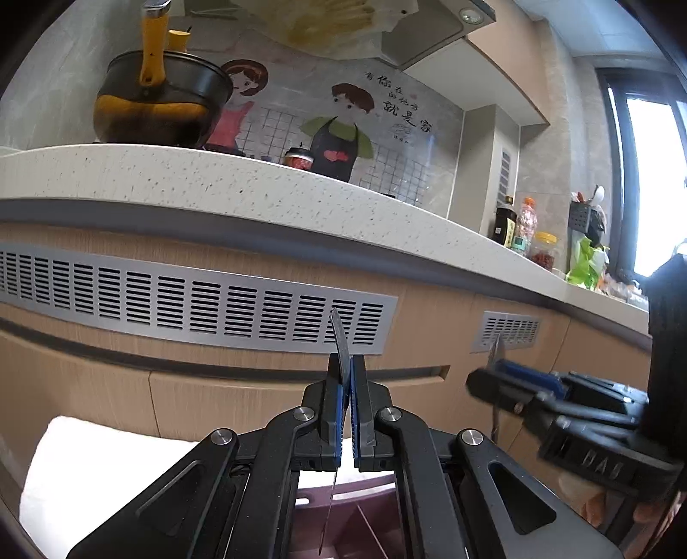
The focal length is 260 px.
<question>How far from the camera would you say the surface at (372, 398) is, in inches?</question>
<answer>3.5 in</answer>
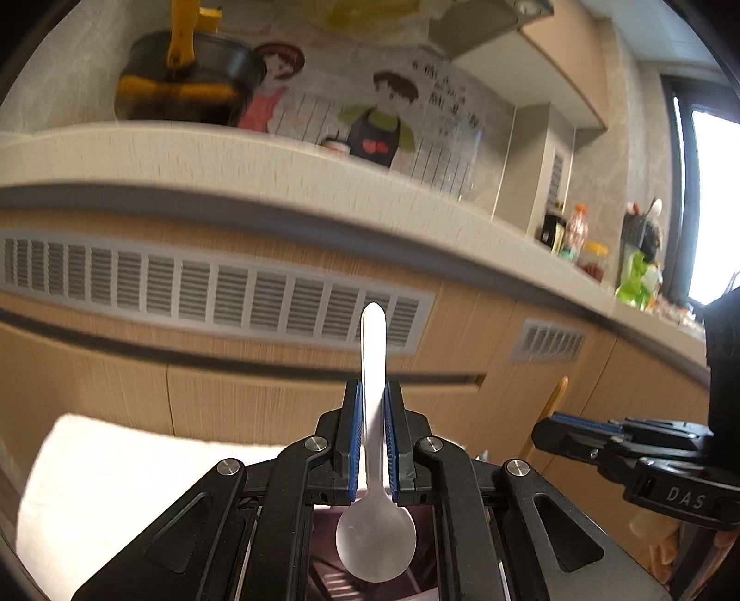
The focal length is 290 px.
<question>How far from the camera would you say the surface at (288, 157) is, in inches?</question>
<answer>7.8 in</answer>
